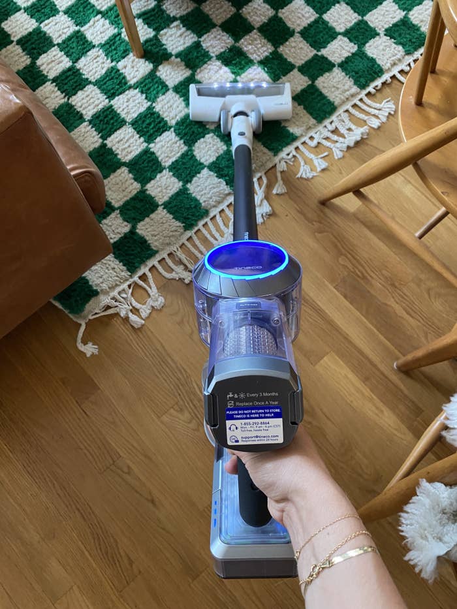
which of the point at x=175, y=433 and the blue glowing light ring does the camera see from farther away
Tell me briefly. Probably the point at x=175, y=433.
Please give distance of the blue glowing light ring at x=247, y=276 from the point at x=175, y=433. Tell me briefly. Straight line: 0.40 meters.
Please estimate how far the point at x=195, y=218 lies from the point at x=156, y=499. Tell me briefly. ~0.44 meters
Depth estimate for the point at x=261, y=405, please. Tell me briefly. Roughly 0.84 meters from the viewpoint.
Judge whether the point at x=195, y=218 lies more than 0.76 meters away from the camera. yes
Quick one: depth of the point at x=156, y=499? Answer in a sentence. I'd estimate 1.23 meters.
